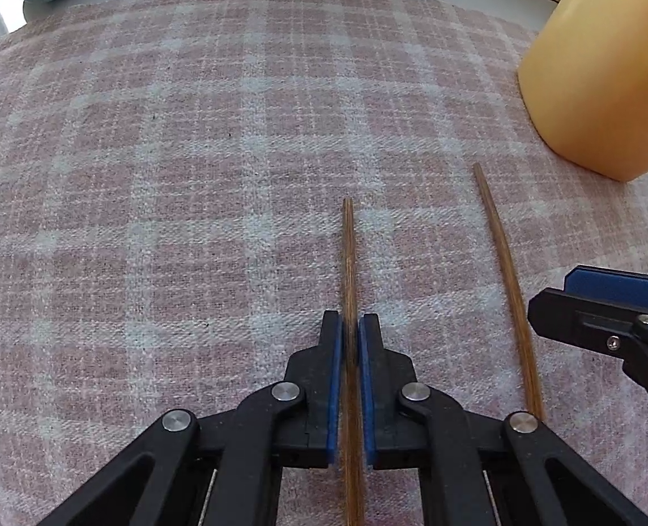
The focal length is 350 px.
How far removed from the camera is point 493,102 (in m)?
0.181

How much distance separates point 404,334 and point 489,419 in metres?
0.062

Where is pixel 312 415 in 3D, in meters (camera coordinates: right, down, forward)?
(-0.003, 0.036, 0.076)

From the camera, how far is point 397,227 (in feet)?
0.473

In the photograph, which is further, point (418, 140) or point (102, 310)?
point (418, 140)

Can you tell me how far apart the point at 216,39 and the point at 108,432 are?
0.651ft

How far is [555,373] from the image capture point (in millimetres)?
137

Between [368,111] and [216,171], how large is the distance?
0.080 m

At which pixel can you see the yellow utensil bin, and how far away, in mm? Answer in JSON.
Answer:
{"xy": [622, 88], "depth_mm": 111}

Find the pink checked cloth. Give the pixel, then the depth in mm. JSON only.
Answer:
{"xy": [129, 172], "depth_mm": 131}

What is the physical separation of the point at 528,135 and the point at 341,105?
4.71 inches

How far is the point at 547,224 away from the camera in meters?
0.160

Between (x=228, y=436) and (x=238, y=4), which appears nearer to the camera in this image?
(x=228, y=436)

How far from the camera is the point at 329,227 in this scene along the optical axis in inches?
5.49

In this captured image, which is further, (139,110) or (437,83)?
(437,83)

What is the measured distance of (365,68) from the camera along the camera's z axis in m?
0.169

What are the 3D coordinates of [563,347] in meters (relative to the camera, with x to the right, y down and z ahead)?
(0.119, 0.045, 0.141)

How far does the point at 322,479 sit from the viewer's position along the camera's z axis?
11.1 cm

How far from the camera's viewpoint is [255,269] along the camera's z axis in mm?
129
